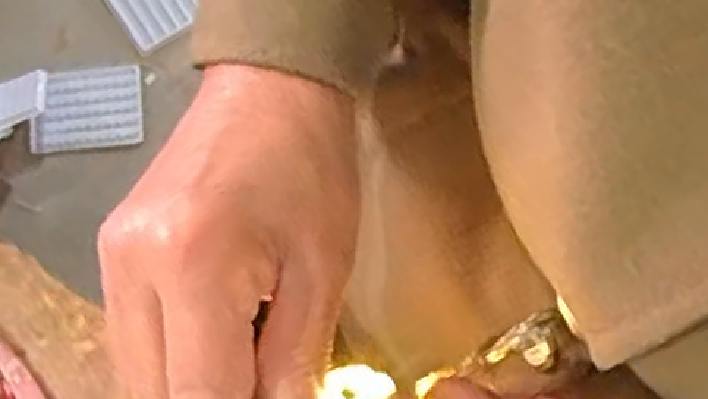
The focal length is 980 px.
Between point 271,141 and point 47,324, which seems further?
point 47,324

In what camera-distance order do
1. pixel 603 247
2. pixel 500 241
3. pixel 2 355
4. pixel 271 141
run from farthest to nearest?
1. pixel 500 241
2. pixel 2 355
3. pixel 271 141
4. pixel 603 247

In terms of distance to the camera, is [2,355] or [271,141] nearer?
[271,141]

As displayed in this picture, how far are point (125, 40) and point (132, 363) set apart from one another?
2.966 feet

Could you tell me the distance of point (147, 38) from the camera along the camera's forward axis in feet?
3.66

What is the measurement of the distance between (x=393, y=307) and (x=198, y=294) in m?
0.16

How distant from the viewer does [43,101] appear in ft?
3.55

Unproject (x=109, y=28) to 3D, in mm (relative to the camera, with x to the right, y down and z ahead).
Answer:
(-288, -200, 1134)

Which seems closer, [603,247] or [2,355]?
[603,247]

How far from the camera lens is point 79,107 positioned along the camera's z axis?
1.09 meters

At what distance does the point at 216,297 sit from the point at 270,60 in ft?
0.26

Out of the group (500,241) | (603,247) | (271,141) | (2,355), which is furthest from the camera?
(500,241)

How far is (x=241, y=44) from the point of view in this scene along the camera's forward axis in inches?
11.65

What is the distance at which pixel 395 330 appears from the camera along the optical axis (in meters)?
0.40

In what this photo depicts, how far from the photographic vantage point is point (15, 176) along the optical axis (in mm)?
1073

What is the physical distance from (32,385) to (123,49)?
84.1 cm

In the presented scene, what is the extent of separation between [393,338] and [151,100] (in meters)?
0.79

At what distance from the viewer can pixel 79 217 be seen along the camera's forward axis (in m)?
1.14

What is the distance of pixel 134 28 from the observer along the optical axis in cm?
111.7

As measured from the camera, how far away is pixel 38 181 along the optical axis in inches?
43.00

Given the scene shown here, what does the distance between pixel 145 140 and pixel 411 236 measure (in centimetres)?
77.1

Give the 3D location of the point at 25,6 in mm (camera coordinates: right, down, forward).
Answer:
(-389, -228, 1139)

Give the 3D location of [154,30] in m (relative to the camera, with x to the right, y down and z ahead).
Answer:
(-0.231, -0.196, 1.120)
